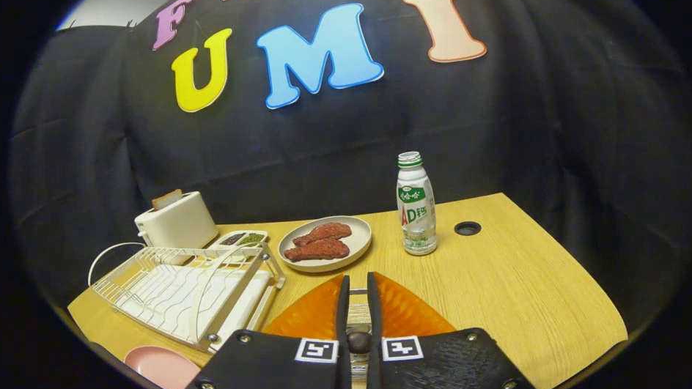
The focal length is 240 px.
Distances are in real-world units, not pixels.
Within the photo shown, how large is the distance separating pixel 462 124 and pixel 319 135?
37.2 cm

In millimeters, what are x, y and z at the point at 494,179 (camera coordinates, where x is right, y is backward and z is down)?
(397, -557, -40)

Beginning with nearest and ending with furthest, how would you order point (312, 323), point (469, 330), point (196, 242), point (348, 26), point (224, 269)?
point (469, 330), point (312, 323), point (224, 269), point (348, 26), point (196, 242)

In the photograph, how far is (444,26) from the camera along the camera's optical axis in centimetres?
43.6

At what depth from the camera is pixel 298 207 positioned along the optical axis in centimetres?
69.8

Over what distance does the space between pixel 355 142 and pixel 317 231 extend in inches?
10.74

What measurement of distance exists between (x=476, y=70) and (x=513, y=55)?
14.7 cm

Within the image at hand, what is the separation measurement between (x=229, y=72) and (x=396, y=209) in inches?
27.75

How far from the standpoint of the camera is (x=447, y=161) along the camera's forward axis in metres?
0.567

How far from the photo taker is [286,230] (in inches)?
24.66

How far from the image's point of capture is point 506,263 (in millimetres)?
301

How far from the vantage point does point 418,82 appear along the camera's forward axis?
1.680 feet

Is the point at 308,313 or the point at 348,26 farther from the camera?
the point at 348,26

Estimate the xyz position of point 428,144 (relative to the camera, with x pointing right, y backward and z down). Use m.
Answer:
(0.205, -0.563, -0.142)

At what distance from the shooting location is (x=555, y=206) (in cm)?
54.2

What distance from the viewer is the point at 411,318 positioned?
0.286ft

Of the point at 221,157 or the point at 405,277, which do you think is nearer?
the point at 405,277

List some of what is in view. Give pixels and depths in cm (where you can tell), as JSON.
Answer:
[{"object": "small white bottle", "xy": [416, 204], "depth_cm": 35.4}, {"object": "wooden table", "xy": [515, 289], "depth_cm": 23.9}, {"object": "small divided tray", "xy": [242, 239], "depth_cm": 57.7}, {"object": "white toaster", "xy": [178, 222], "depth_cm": 51.2}, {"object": "pink plate", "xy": [160, 366]}, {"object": "white wire dish rack", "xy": [186, 289]}]
